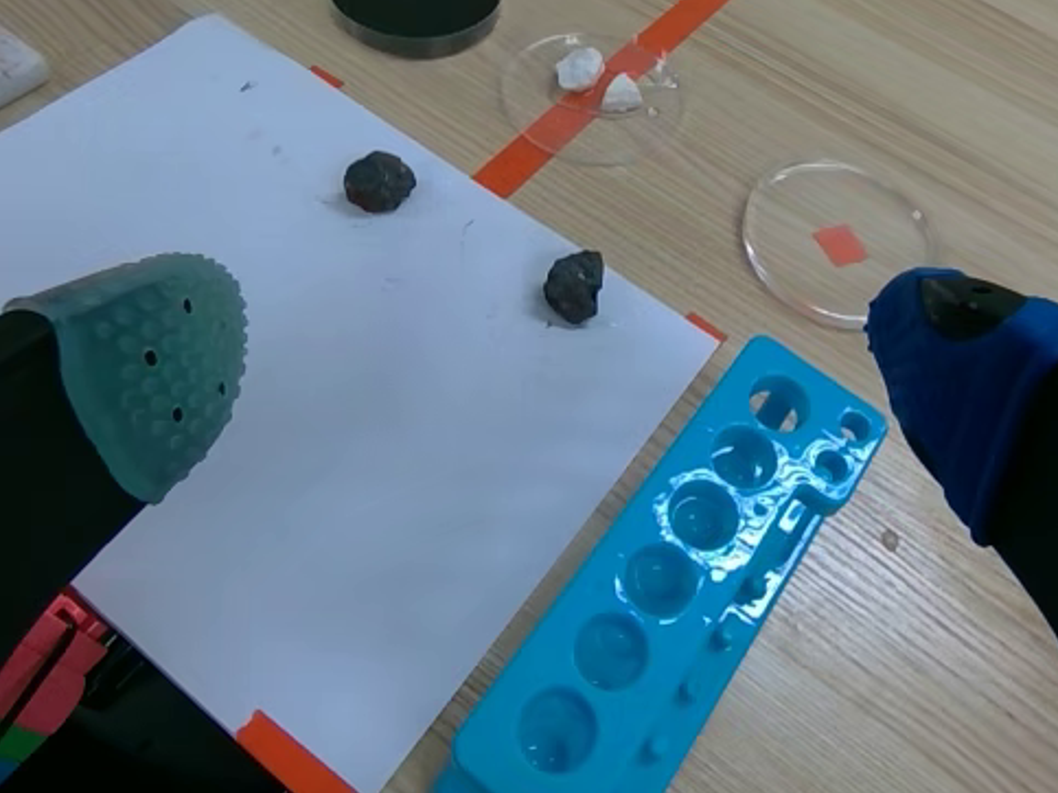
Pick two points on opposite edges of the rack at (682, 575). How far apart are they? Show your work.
Actual size ≈ 4.9 cm
Opposite edges: (589, 557), (737, 667)
Size in the image = √((737 - 589)² + (667 - 557)²) = 184 px
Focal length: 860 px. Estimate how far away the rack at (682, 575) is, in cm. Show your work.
Distance = focal length · actual size / size in the image = 860 · 4.9 / 184 = 22.9 cm
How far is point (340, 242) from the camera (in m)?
0.358
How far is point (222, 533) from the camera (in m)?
0.286
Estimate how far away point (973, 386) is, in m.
0.098
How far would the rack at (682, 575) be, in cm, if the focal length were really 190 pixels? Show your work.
Distance = focal length · actual size / size in the image = 190 · 4.9 / 184 = 5.1 cm
